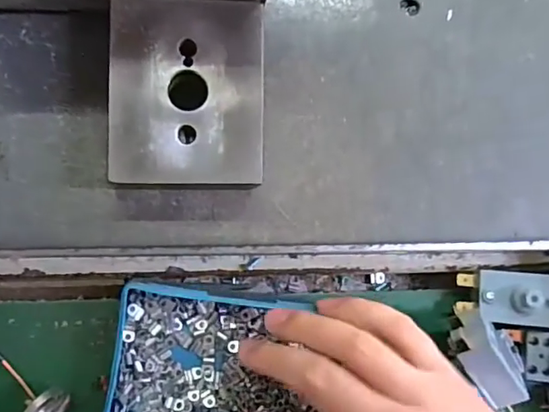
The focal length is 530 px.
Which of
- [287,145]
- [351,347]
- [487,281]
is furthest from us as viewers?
[487,281]

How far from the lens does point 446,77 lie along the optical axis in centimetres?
27.8

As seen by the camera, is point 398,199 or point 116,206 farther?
point 398,199

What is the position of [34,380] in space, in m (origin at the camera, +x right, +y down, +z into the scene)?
(-0.122, 0.088, 0.262)

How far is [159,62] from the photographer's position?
226mm

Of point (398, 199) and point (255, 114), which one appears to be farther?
point (398, 199)

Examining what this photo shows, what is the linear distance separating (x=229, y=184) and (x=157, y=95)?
4.9 centimetres

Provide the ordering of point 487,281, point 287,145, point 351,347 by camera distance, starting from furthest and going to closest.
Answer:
1. point 487,281
2. point 287,145
3. point 351,347

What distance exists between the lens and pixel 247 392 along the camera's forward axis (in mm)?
273

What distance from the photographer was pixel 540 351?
292 millimetres

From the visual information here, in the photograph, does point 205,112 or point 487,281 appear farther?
point 487,281

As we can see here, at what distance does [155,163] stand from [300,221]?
0.251 ft

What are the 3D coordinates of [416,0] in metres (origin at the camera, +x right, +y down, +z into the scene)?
(0.072, -0.105, 0.277)

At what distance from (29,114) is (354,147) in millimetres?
156

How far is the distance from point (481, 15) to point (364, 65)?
0.226ft

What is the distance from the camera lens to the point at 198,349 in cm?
27.3

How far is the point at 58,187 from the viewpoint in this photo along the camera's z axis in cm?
23.9

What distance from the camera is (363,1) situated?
0.270m

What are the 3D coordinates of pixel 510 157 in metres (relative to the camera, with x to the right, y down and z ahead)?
(0.121, -0.025, 0.279)

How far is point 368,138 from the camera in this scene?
268 mm

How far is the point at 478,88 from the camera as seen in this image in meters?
0.281

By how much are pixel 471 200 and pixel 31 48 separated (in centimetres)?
22.7

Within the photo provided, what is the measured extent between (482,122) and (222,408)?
199 millimetres
